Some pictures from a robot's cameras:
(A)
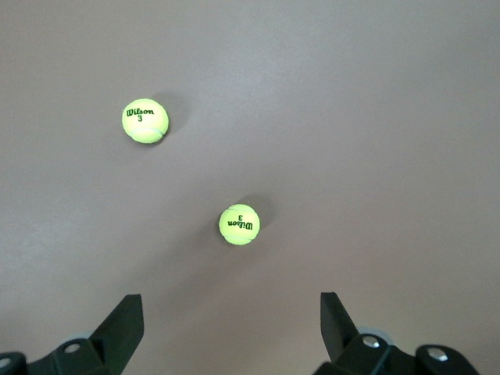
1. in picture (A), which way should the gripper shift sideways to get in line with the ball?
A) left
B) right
A
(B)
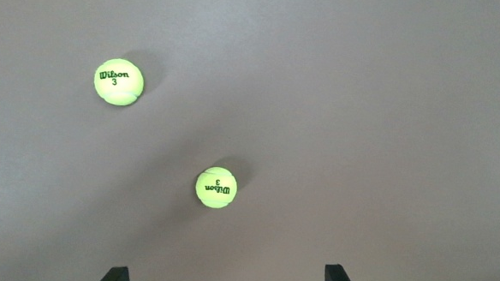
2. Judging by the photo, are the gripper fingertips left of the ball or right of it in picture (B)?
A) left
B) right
B
